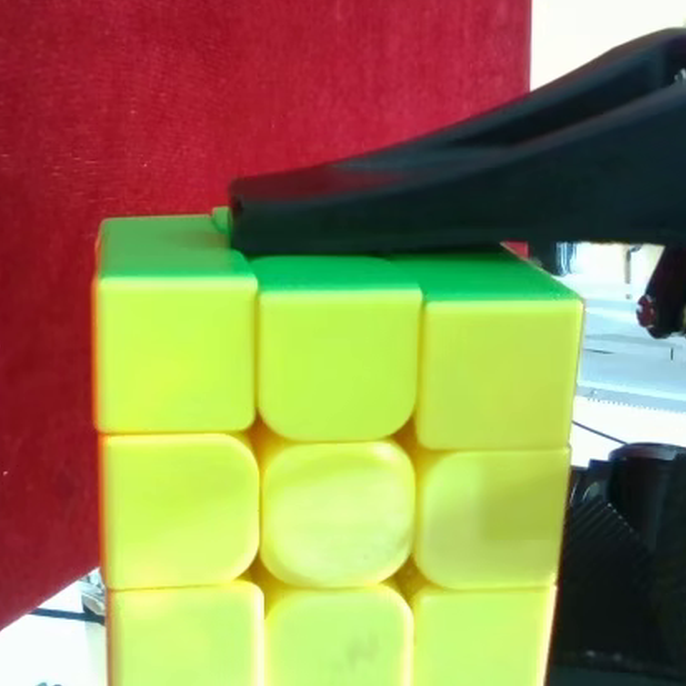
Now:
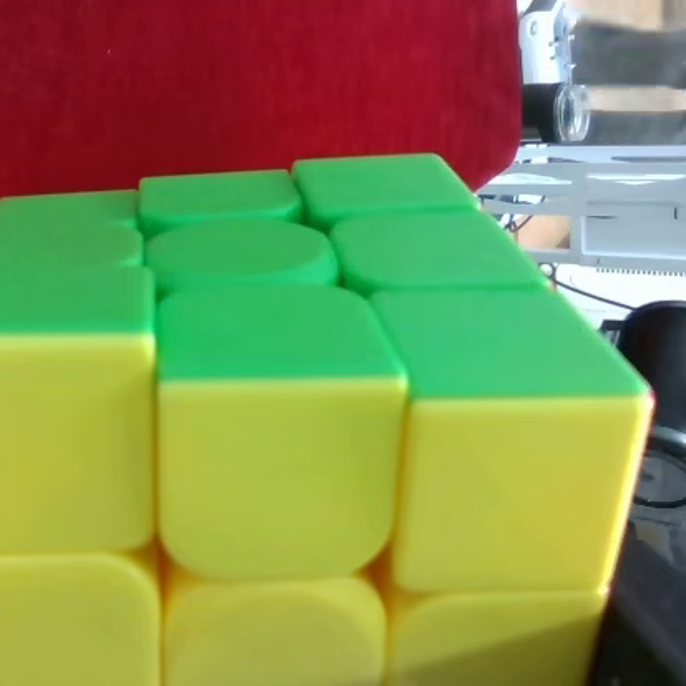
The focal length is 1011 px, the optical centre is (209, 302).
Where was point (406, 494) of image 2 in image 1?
moved
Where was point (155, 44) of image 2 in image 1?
[188, 159]
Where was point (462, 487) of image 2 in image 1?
moved
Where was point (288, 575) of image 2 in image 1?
moved
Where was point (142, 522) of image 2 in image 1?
moved
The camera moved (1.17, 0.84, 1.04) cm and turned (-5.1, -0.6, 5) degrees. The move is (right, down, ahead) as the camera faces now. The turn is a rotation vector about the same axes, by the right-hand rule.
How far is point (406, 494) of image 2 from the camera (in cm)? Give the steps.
Match in image 1: it moved, so can't triangulate
Depth by eye ≈ 7.3 cm
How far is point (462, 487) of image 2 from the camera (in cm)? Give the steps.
Match in image 1: it moved, so can't triangulate
Depth by eye ≈ 7.2 cm
